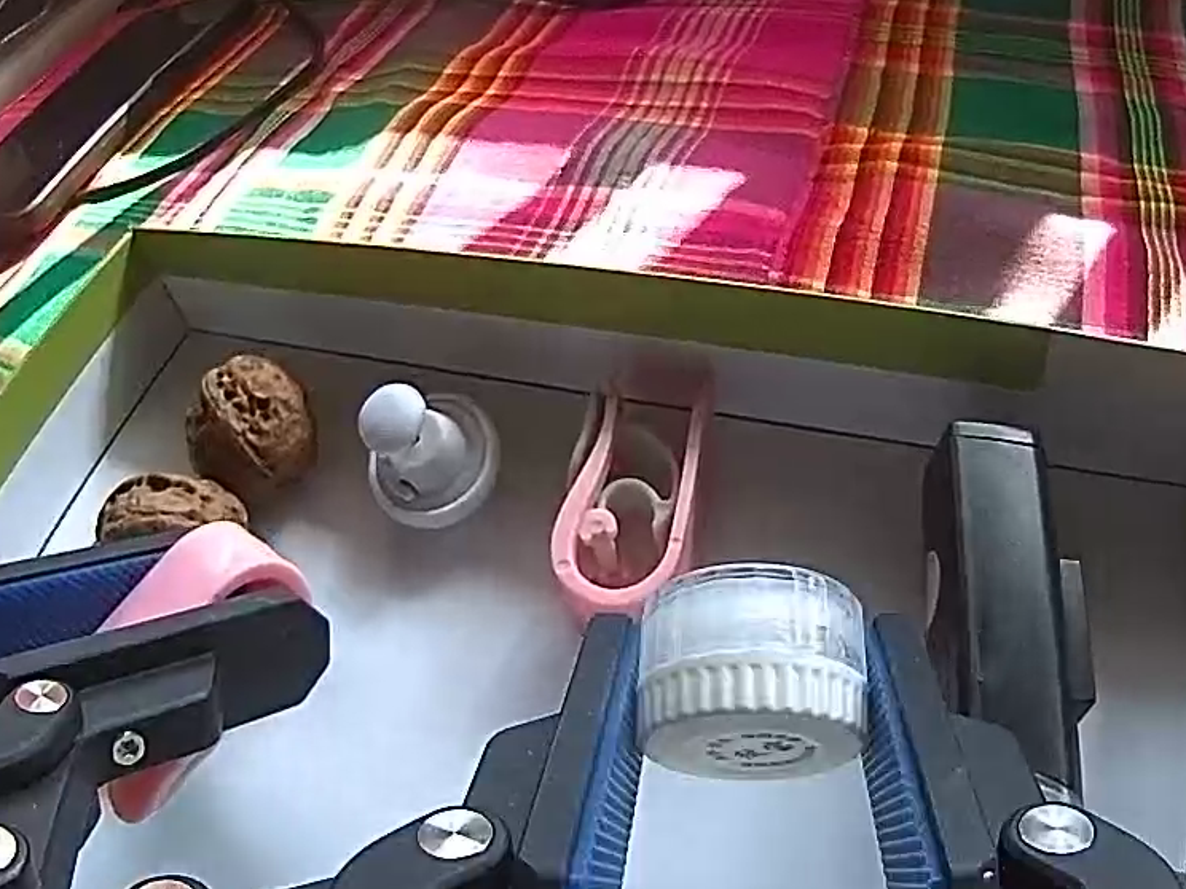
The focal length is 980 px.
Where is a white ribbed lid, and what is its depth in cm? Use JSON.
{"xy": [751, 657], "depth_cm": 10.3}
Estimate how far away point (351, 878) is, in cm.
7.1
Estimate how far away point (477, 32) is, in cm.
31.0
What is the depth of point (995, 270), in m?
0.213
